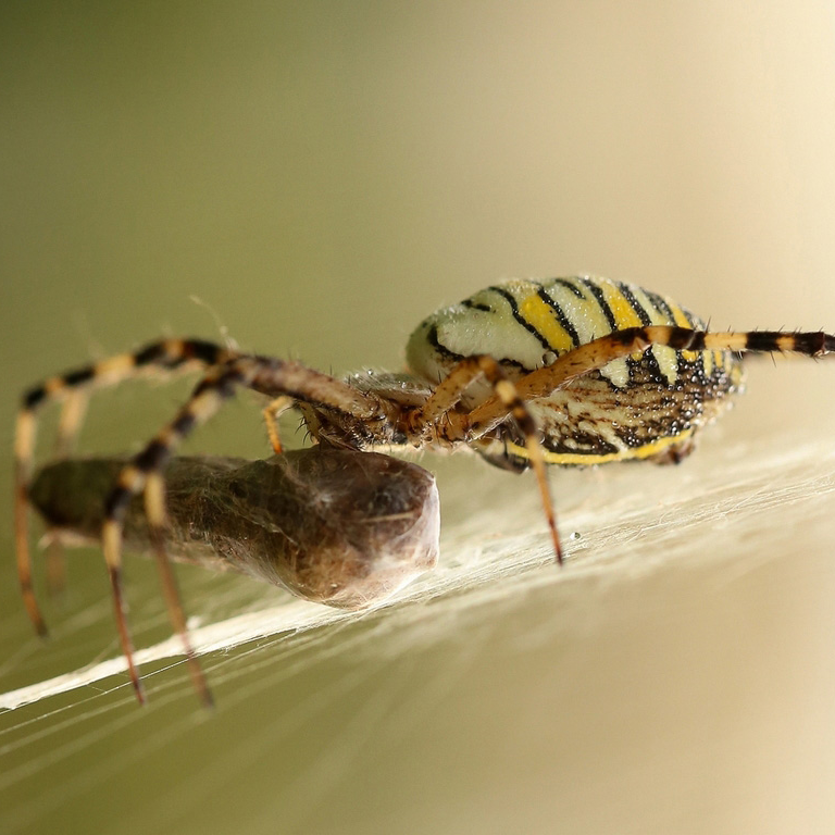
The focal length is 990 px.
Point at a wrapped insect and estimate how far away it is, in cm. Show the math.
Location: (271, 519)
Endpoints: (29, 496), (436, 534)
Size in pixels = √((436 - 29)² + (534 - 496)²) = 409 px
Real size ≈ 1.2 cm
Distance = focal length · real size / size in pixels = 990 · 1.2 / 409 = 2.9 cm
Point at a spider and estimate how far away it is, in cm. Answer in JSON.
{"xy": [449, 396], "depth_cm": 3.4}
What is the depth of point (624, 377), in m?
0.035
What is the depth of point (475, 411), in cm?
3.5
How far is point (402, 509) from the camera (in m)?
0.030
